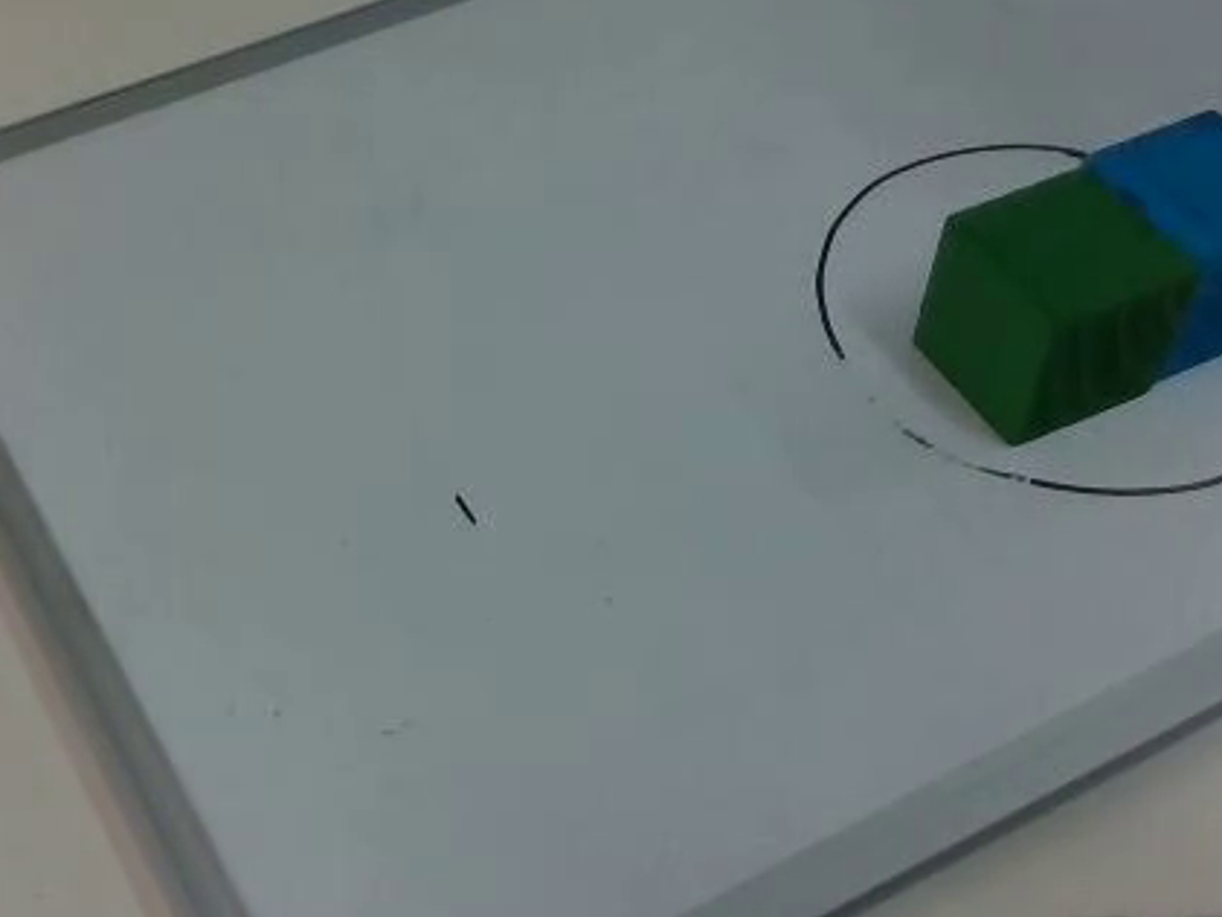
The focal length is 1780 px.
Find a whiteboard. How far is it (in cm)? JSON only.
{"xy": [544, 602], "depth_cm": 48.6}
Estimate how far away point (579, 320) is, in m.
0.559
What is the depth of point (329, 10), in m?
0.682
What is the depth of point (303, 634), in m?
0.482
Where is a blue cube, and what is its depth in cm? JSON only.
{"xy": [1208, 184], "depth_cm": 50.8}
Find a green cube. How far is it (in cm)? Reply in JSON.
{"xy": [1060, 291], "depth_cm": 48.3}
